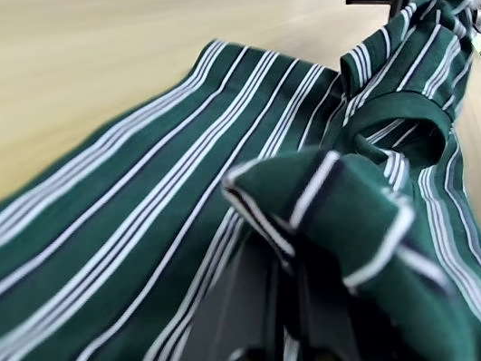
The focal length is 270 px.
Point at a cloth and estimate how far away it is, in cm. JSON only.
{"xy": [95, 264], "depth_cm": 12.1}
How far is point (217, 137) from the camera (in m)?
0.182
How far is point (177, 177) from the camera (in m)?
0.154
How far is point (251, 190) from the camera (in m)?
0.067
